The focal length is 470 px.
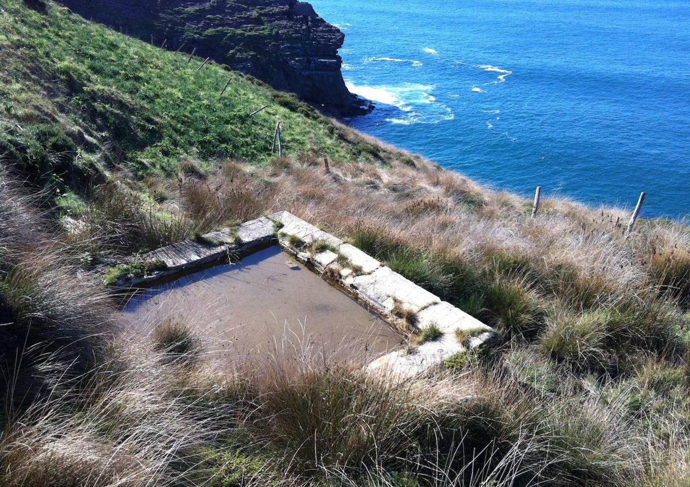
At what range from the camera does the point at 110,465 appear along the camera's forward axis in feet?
8.22

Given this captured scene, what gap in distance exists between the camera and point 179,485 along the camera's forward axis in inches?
108

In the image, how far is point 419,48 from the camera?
70938mm

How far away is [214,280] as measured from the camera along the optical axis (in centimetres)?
588

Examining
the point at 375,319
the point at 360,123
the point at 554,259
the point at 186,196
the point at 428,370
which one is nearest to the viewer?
the point at 428,370

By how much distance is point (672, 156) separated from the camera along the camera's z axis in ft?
111

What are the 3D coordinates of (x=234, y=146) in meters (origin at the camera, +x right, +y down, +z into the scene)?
(-3.63, -3.20, 15.66)

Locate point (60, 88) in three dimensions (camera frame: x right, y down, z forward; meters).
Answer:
(-7.48, -4.06, 12.48)

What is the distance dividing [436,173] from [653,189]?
17764mm

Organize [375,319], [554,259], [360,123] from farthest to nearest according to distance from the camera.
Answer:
[360,123] > [554,259] > [375,319]

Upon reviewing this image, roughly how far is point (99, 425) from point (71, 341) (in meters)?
1.13

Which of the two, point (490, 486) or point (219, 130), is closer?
point (490, 486)

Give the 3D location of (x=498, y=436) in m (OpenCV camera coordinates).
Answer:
(1.11, 1.40, 3.45)

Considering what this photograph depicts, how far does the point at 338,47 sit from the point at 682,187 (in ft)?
106

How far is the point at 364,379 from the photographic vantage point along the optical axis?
340cm

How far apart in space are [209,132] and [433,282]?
1189 cm

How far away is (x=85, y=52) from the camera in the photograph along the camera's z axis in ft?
54.6

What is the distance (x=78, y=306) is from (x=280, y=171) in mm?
9518

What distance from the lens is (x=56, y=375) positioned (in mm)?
3346

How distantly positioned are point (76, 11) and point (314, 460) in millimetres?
37852

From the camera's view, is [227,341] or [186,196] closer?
[227,341]

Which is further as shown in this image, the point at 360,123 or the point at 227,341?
the point at 360,123

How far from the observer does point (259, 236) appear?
268 inches
